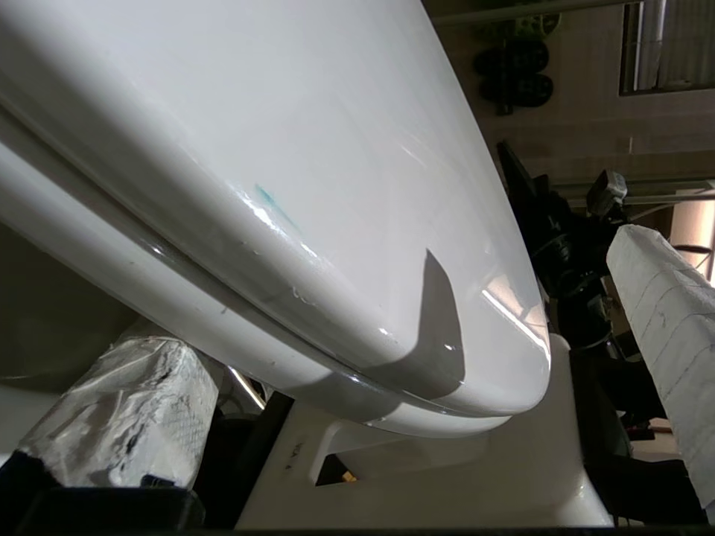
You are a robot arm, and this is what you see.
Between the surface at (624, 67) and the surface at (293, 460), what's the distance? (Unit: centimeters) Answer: Straight line: 171.8 centimeters.
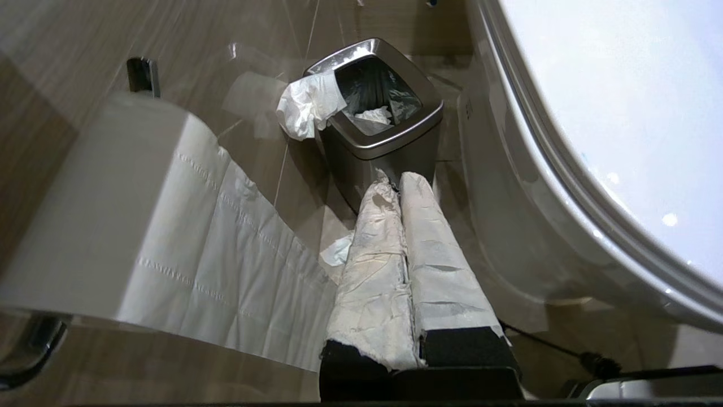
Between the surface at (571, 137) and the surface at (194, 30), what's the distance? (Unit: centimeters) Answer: Straight line: 36.6 centimeters.
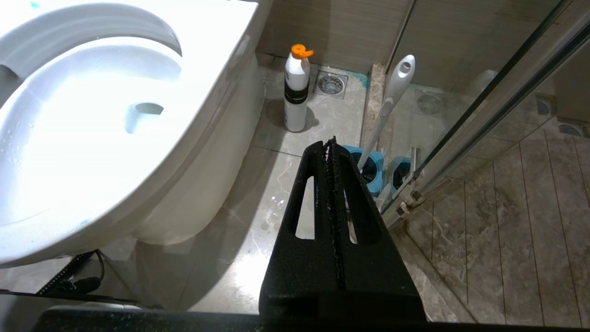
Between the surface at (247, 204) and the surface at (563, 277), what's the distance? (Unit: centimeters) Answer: Straight line: 75.0 centimeters.
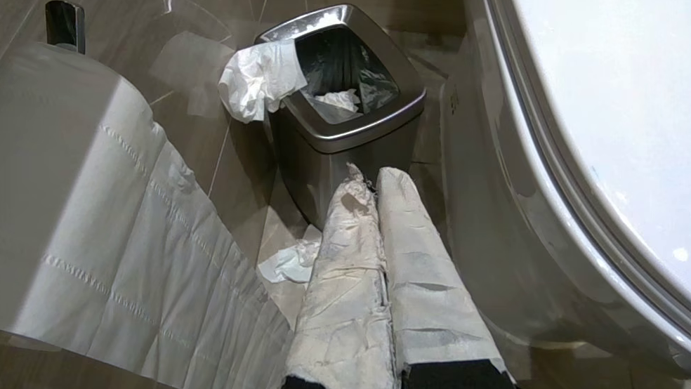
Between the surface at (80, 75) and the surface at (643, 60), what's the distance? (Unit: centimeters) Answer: Straight line: 43.0 centimeters.
